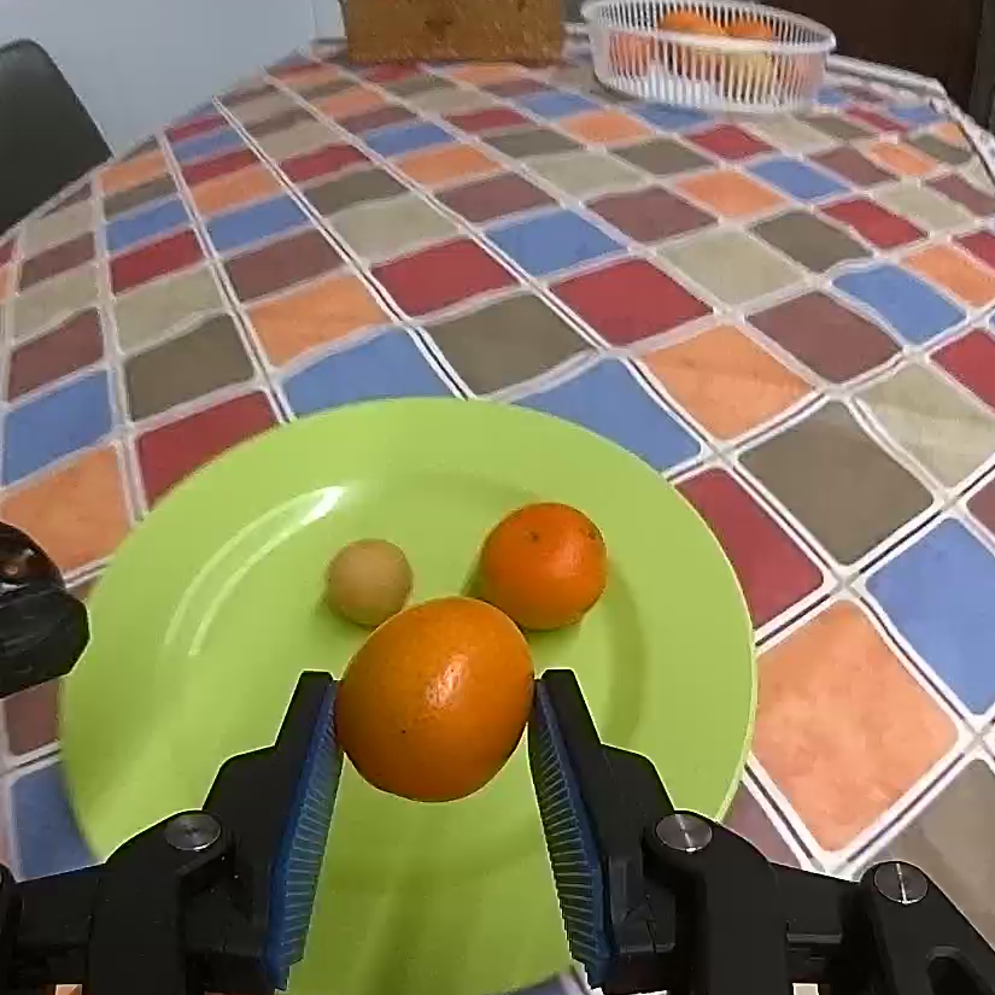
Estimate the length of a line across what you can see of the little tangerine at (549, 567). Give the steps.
Actual size ~ 3.8 cm
Opposite edges: (494, 526), (594, 602)
Size in pixels = sqrt((594 - 494)**2 + (602 - 526)**2) = 126 px
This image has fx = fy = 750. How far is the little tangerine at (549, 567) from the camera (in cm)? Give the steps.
Distance from the camera = focal length * actual size / size in pixels = 750 * 3.8 / 126 = 22.6 cm
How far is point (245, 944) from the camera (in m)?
0.065
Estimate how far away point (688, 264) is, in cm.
39.3
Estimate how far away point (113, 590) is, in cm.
24.5
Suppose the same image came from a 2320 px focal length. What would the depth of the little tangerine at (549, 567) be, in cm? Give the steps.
Distance from the camera = focal length * actual size / size in pixels = 2320 * 3.8 / 126 = 70.0 cm
